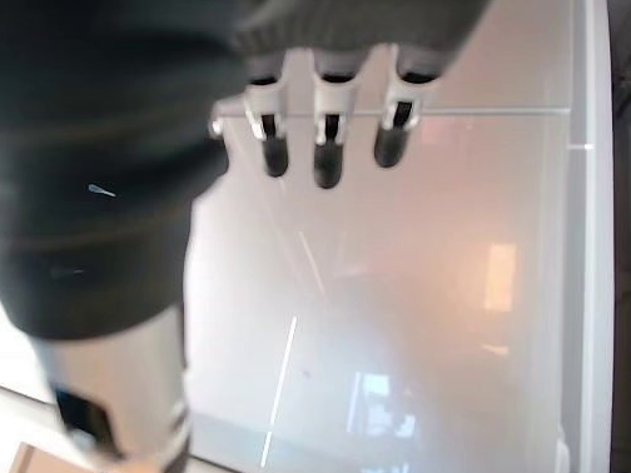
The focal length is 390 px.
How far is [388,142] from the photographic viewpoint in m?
0.173

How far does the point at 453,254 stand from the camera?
410 mm

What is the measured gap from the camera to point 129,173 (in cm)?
5.3

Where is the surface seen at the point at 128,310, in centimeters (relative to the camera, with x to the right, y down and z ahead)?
(-3.0, 1.2, 5.9)

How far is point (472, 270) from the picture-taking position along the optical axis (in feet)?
1.316

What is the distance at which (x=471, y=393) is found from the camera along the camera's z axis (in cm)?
36.0

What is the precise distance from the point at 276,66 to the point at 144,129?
88 millimetres

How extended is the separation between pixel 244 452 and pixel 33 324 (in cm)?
39.0

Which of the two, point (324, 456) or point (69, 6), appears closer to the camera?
point (69, 6)

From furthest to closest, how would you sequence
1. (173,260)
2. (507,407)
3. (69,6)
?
(507,407) > (173,260) > (69,6)

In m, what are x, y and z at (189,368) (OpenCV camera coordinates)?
(-0.143, 0.150, 0.426)

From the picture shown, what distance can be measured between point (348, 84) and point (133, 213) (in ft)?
0.379

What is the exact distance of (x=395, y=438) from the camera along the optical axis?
1.176ft

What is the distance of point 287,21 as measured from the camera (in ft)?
0.222

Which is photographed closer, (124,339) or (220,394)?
(124,339)

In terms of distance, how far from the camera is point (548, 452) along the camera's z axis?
0.331m

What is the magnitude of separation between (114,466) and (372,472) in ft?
1.129

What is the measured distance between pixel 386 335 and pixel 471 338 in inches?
2.99

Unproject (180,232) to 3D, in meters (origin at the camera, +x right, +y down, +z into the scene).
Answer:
(-0.022, -0.001, 0.062)

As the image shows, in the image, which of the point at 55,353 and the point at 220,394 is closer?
the point at 55,353

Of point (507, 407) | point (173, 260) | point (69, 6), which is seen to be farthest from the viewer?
point (507, 407)

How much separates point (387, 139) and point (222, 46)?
4.87 inches

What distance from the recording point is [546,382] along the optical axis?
35.2cm
